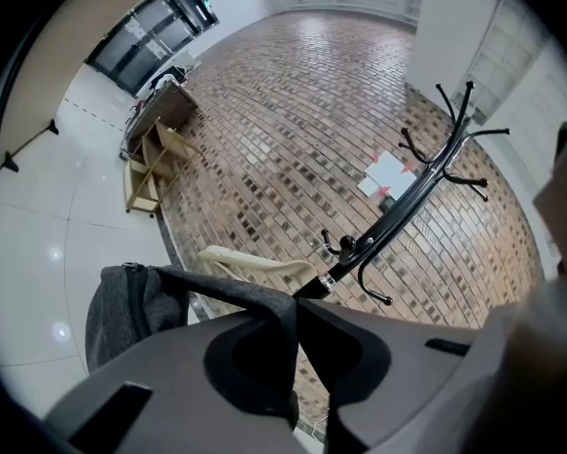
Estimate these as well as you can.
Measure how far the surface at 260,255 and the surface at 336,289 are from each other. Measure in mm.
443mm

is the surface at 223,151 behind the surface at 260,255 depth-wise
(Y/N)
Y

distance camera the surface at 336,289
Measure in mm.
668mm

